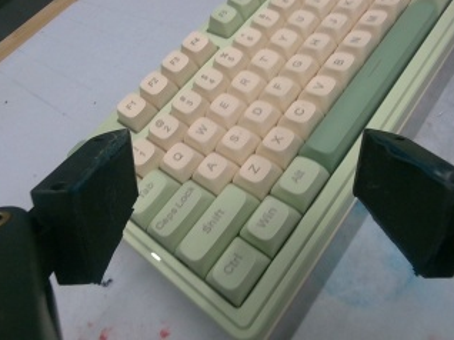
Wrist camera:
Prompt: relative to the Ctrl key, is the green space bar left or right in the picture?
Response: right

Prompt: relative to the Ctrl key, is the green space bar down or up in the photo
Response: up

Prompt: Should the keyboard seen at (x=300, y=70) be moved right or left so that it lands in the horizontal middle of the photo?
Response: left

Prompt: When the keyboard seen at (x=300, y=70) is moved to the Ctrl key, is the motion up or down in the image?
Response: down

